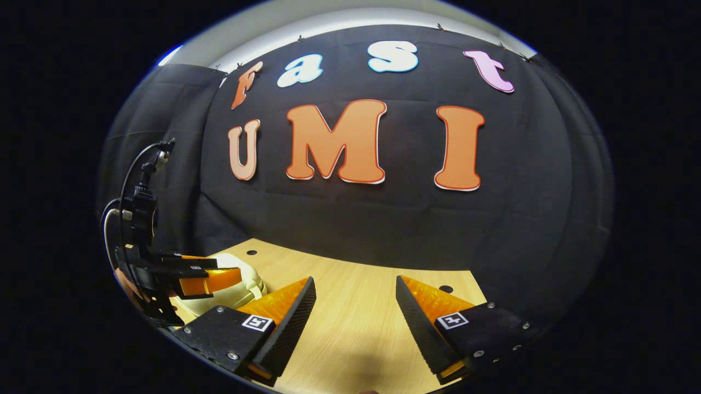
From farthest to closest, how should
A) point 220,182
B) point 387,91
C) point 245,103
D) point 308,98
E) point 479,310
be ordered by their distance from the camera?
point 220,182 → point 245,103 → point 308,98 → point 387,91 → point 479,310

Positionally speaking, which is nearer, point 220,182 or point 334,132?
point 334,132

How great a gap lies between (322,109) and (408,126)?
296 mm

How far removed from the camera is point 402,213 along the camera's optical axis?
0.56 meters

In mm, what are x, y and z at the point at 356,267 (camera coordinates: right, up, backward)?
(8, -287, -648)

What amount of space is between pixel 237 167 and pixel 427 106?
2.713ft

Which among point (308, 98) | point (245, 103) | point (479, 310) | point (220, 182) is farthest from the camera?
point (220, 182)

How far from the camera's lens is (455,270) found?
1.890 ft

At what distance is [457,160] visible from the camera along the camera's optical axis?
0.46m

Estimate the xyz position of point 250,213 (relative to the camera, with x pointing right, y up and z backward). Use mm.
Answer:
(-502, -60, -747)

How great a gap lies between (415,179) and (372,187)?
140 mm

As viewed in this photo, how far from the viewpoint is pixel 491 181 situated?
0.44 meters

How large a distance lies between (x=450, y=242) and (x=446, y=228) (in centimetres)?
7.1

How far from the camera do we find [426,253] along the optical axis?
585 mm

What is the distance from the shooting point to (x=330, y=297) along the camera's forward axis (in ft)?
1.53

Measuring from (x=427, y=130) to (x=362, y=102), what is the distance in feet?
0.75

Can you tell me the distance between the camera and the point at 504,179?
42.2 cm

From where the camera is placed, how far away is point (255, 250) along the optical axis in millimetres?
701

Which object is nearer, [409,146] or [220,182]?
[409,146]

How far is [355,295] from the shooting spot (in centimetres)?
48.2

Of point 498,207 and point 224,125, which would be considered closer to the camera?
point 498,207

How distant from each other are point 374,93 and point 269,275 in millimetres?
794

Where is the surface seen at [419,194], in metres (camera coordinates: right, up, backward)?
(0.203, 0.029, -0.523)
